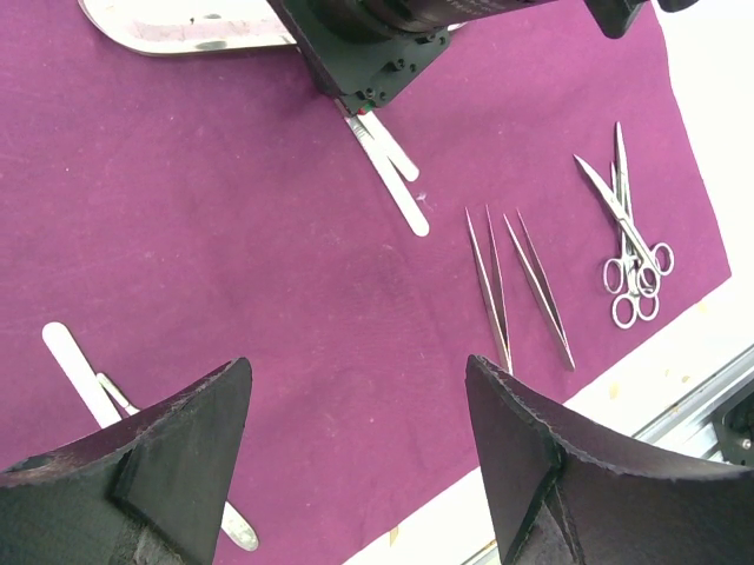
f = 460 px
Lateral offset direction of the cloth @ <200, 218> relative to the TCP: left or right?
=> Left
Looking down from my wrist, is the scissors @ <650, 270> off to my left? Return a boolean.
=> False
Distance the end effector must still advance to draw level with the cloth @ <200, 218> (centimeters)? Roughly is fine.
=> 12 cm
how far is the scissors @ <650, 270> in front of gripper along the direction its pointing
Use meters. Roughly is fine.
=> 0.18 m
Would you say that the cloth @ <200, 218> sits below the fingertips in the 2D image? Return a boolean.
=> False
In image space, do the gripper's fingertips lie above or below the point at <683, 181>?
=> Below
